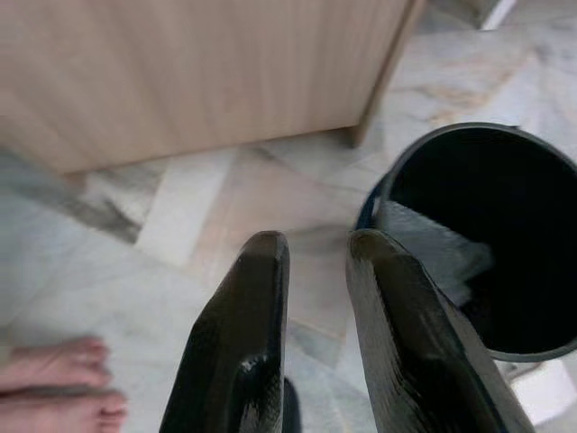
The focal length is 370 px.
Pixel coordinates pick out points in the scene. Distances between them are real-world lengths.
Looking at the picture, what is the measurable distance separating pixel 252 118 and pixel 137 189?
0.960 ft

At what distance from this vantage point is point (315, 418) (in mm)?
600

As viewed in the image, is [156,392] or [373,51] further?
[156,392]

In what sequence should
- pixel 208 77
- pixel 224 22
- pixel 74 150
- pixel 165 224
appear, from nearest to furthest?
pixel 224 22, pixel 208 77, pixel 74 150, pixel 165 224

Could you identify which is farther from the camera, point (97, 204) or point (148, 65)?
point (97, 204)

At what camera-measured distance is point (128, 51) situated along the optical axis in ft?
1.342

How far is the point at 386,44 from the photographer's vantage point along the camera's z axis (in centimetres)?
48.5

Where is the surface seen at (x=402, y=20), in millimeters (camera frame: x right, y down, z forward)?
(136, -245, 450)

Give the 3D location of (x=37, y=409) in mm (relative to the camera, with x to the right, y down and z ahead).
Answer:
(-388, 290, 551)

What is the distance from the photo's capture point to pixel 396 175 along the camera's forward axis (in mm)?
441

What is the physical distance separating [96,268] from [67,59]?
1.287 feet

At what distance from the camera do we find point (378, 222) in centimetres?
42.5

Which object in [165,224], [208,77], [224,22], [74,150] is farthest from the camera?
[165,224]

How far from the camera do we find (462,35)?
872 millimetres

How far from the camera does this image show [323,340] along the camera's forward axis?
0.639 m

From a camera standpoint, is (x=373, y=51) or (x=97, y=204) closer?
(x=373, y=51)

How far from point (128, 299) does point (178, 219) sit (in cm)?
16.9

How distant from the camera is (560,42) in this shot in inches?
34.69

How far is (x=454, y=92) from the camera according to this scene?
83.0 cm

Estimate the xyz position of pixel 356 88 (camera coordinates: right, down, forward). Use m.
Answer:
(0.099, -0.200, 0.566)

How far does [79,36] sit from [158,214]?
14.70 inches

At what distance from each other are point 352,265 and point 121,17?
0.397m
